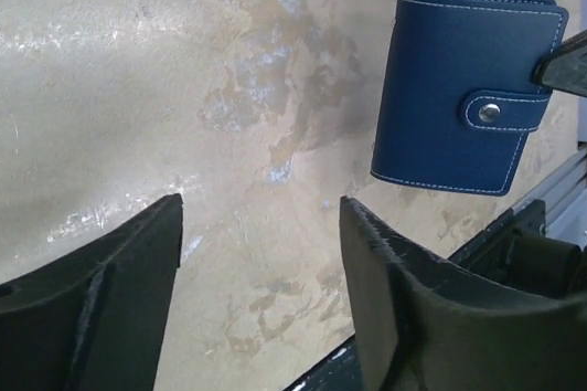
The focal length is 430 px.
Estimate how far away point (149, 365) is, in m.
0.109
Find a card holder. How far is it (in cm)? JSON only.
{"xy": [463, 104], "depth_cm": 20.7}
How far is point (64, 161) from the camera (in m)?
0.177
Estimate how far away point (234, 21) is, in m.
0.224
